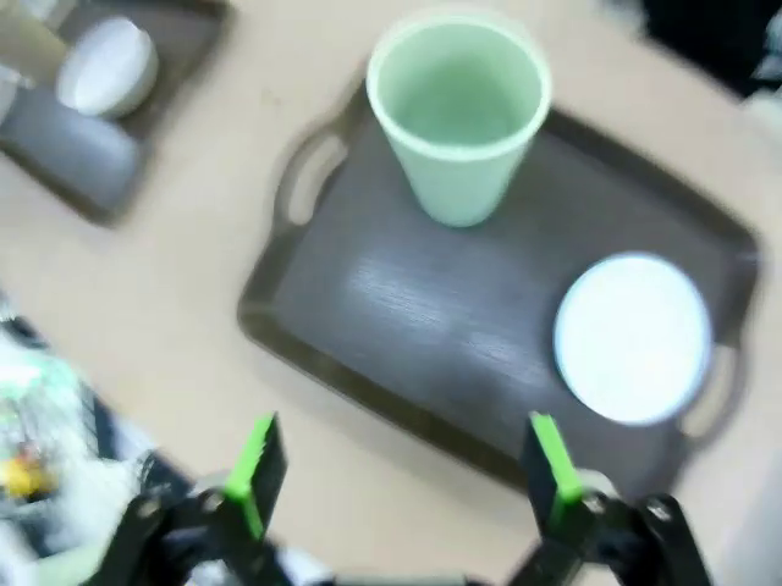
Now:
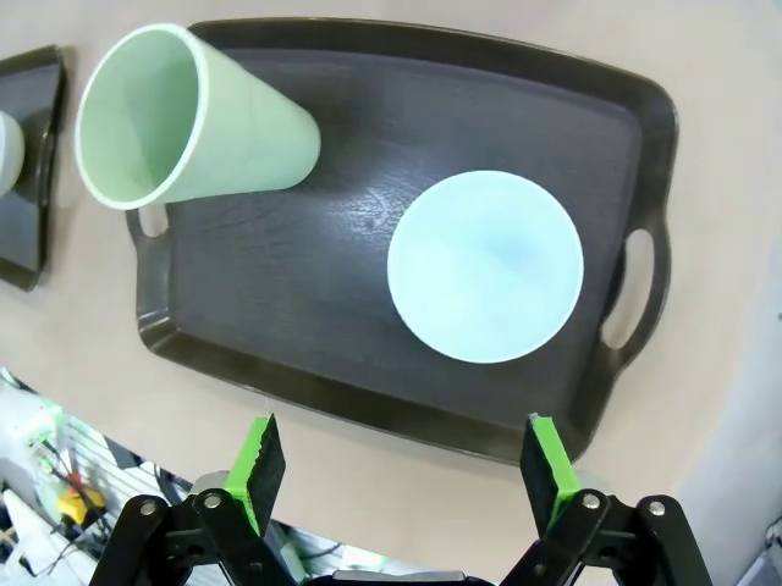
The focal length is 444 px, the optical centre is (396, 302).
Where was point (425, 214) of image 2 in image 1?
[601, 280]
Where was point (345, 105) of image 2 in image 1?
[527, 176]
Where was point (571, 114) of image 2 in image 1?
[692, 242]
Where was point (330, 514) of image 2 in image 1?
[370, 563]
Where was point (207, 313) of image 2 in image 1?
[320, 317]
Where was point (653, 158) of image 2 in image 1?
[741, 290]
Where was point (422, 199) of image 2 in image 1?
[602, 267]
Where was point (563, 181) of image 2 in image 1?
hidden
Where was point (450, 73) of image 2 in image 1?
[615, 182]
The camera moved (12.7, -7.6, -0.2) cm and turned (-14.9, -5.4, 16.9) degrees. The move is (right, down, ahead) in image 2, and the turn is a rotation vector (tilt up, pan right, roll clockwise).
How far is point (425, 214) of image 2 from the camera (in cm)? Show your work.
Match in image 1: (601, 280)
Lens distortion: too large to triangulate
Depth by eye ≈ 25.2 cm
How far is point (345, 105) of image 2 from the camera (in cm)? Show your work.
Match in image 1: (527, 176)
Lens distortion: too large to triangulate
Depth by eye ≈ 29.6 cm
